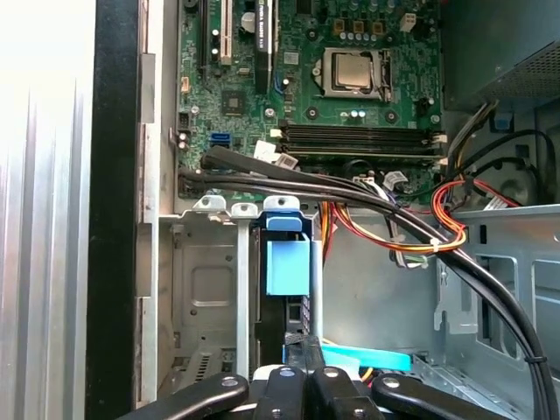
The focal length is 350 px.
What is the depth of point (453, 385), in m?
0.26
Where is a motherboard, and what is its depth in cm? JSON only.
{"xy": [329, 80], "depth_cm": 31.5}
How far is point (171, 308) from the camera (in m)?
0.30
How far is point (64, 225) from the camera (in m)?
0.31
